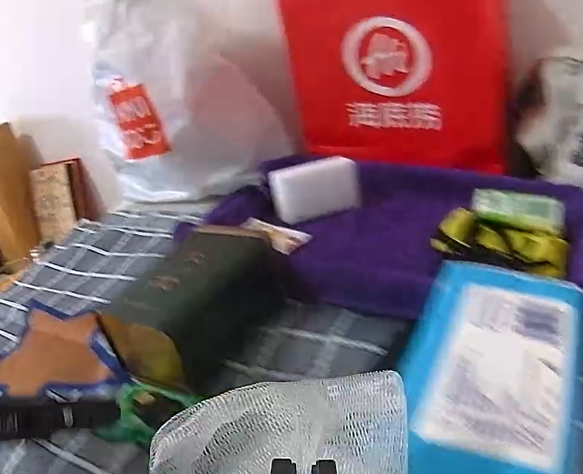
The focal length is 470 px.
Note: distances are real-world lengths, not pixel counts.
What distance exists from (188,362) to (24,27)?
2.908 ft

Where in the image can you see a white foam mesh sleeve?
(355,414)

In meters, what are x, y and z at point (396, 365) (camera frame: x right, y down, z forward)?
(0.068, 0.081, 0.294)

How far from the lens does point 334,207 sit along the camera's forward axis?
1.585ft

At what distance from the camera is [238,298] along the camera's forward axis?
1.057ft

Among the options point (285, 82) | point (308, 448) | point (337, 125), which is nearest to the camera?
point (308, 448)

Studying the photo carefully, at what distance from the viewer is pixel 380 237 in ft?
1.417

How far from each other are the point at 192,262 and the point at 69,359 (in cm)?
14.2

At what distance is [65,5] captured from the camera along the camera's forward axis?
73.4cm

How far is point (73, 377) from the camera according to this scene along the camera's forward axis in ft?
1.102

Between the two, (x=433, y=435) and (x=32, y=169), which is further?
(x=32, y=169)

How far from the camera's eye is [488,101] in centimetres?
43.3

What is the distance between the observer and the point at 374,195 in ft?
1.666

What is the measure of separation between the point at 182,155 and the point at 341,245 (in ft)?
0.739

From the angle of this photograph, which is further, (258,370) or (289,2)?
(289,2)

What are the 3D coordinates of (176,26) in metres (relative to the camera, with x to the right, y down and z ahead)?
(-0.120, -0.231, 0.465)

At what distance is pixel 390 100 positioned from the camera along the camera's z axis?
479 mm

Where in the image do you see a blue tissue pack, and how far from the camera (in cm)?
[501, 391], 19.1 cm

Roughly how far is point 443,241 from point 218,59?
319mm
